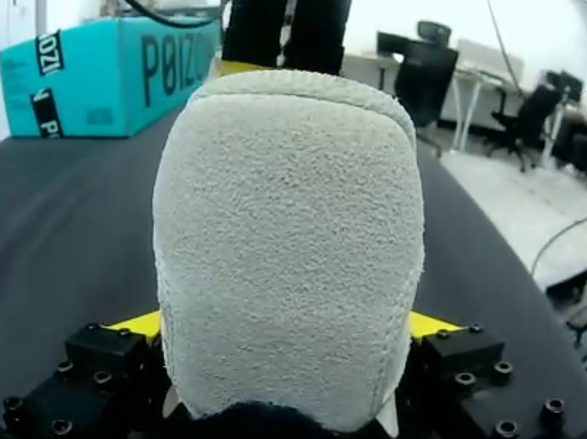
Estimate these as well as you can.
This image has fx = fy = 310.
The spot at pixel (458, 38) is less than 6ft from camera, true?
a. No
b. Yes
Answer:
a
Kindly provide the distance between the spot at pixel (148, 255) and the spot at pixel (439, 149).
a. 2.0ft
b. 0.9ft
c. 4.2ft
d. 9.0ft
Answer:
d
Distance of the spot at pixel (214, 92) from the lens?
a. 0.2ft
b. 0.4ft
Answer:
a
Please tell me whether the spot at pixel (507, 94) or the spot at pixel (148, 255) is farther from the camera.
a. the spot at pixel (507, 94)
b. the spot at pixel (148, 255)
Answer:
a
